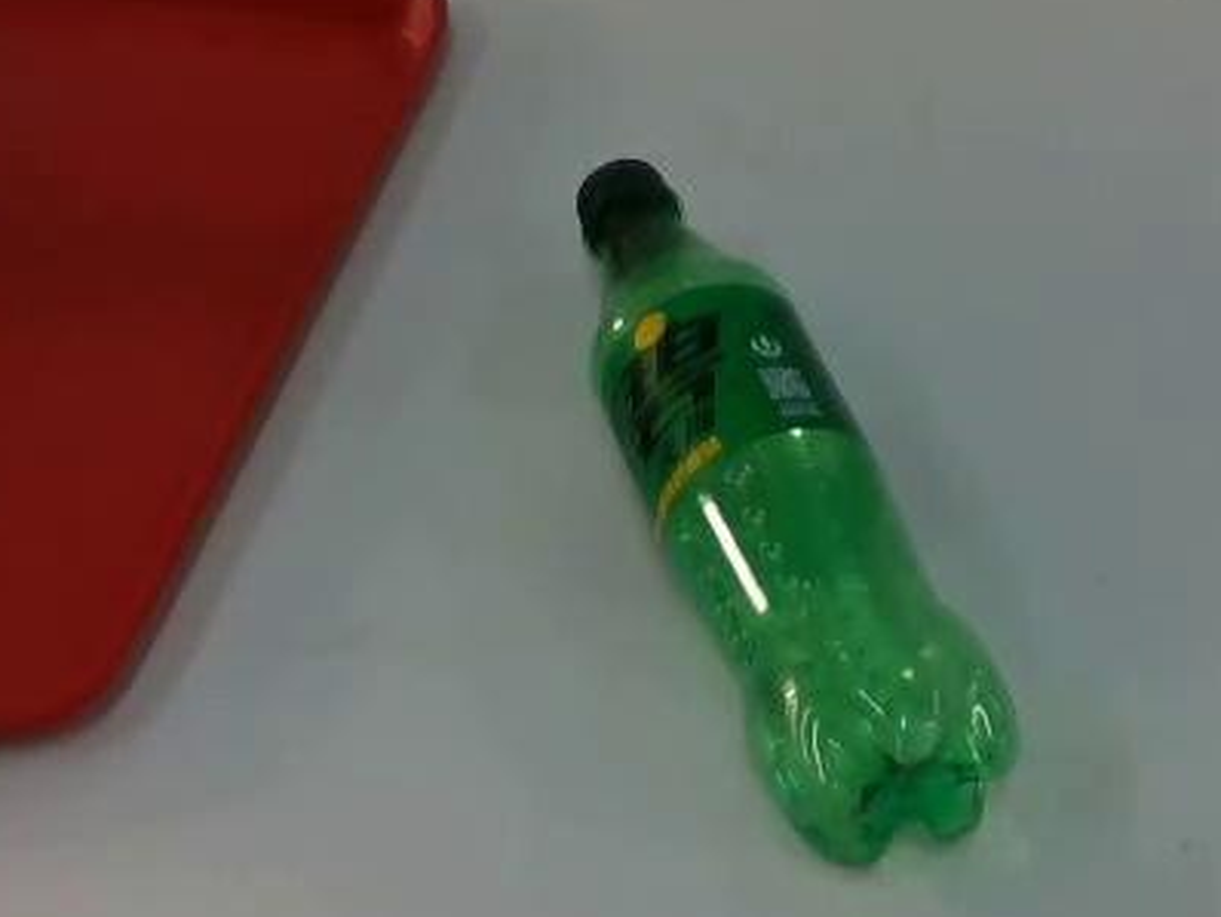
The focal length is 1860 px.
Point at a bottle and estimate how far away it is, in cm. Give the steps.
Location: (878, 706)
Endpoints: (673, 563), (871, 451)
Span in pixels = √((871 − 673)² + (563 − 451)²) = 227 px
Physical span ≈ 5.8 cm
Depth = focal length × physical span / span in pixels = 1860 × 5.8 / 227 = 47.5 cm
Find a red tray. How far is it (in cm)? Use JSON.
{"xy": [87, 121], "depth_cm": 65.0}
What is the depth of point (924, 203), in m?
0.623
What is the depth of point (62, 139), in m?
0.644
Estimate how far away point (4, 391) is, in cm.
56.2
